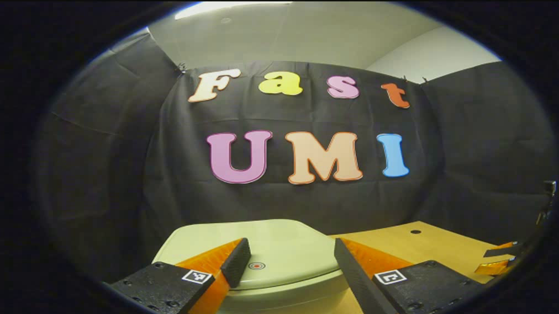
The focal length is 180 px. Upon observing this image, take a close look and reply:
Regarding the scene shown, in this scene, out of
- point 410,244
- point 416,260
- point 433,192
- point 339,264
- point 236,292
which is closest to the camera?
point 236,292

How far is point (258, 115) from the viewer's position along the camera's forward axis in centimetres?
88.7

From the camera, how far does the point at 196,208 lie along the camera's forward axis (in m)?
0.81

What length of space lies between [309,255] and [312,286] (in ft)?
0.14

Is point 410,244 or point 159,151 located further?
point 159,151

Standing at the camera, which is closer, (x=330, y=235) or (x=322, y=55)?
(x=330, y=235)

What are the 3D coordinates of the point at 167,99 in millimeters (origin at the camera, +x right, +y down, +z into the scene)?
(-742, -444, 905)

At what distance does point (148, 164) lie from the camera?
823mm

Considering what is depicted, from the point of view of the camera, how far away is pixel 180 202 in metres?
0.81

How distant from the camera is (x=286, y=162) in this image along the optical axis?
835 millimetres

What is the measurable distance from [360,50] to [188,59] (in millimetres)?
2374

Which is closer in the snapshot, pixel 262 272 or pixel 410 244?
pixel 262 272

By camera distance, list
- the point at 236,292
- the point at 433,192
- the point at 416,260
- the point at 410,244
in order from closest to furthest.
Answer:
the point at 236,292, the point at 416,260, the point at 410,244, the point at 433,192

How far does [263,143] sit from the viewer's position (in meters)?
0.85

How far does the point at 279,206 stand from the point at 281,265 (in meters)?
0.70

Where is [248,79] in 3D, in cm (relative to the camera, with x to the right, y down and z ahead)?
(-19.4, -53.5, 94.9)

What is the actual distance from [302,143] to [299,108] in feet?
0.74

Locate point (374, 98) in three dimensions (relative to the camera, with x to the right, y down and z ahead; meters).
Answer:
(0.563, -0.424, 0.892)

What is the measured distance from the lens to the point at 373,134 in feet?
2.80

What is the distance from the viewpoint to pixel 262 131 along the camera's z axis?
866 mm

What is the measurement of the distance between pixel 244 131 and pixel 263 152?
161 millimetres

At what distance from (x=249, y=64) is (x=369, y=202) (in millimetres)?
1194

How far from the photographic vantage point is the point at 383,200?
0.78 m
